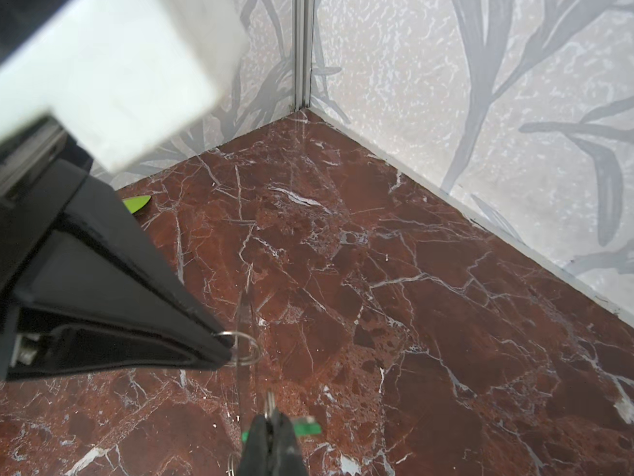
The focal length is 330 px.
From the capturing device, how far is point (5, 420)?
0.316 meters

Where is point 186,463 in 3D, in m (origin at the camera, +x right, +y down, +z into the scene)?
(-0.134, 0.215, 0.314)

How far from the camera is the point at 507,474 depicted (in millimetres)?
341

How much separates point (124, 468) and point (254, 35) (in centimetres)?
69.6

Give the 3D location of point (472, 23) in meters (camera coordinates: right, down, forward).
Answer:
(0.202, -0.269, 0.480)

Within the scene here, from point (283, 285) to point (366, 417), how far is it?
181 millimetres

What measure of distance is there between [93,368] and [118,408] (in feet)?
0.983

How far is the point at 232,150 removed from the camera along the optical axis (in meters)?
0.651

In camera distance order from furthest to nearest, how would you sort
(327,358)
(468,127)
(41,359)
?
(468,127) > (327,358) > (41,359)

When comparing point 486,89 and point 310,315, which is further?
point 486,89

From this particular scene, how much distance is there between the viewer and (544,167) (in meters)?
0.493

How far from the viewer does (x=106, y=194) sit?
99 mm

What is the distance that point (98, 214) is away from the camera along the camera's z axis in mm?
93

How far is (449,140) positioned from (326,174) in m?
0.204

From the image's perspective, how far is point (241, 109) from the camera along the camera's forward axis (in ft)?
2.368

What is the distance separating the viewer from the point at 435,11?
0.507 m

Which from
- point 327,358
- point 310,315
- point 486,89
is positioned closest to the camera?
point 327,358

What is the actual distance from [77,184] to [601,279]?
1.988ft

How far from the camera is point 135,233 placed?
4.10 inches

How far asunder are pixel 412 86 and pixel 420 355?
412 mm

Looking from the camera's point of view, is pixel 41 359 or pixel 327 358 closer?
pixel 41 359

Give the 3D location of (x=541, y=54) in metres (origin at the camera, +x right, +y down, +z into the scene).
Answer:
(0.264, -0.207, 0.444)

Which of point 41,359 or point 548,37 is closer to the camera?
point 41,359
